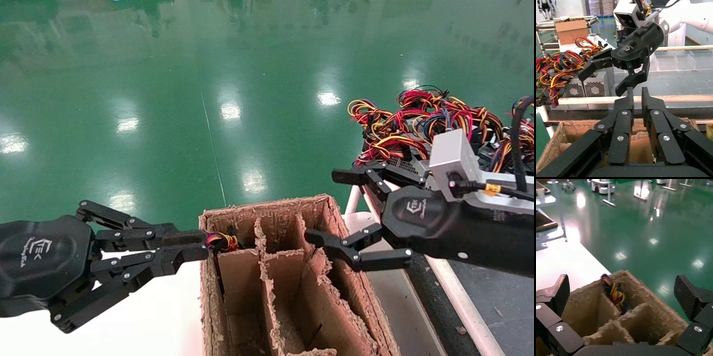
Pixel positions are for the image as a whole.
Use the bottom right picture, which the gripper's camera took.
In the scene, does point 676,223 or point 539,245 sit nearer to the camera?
point 539,245

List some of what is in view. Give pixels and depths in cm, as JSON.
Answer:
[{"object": "box", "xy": [627, 321], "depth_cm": 35.5}]

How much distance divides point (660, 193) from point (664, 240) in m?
2.31

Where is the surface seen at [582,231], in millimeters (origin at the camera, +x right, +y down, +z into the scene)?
(-653, -549, 2440)

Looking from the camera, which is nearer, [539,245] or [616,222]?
[539,245]

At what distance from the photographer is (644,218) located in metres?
2.95

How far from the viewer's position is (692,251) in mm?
2206

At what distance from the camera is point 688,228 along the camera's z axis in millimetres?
2725

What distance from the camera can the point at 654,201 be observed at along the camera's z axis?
366.8 cm

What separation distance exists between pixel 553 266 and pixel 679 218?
8.921 feet

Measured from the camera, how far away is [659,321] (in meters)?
0.37

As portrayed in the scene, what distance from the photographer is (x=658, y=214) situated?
3108mm

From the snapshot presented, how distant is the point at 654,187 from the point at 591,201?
82.22 inches

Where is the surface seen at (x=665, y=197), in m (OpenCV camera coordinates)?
(0.956, -1.657, 3.907)

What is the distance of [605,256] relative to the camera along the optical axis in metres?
2.02

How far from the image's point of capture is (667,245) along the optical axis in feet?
7.49

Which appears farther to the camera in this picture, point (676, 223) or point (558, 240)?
point (676, 223)

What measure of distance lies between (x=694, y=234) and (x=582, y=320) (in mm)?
2545
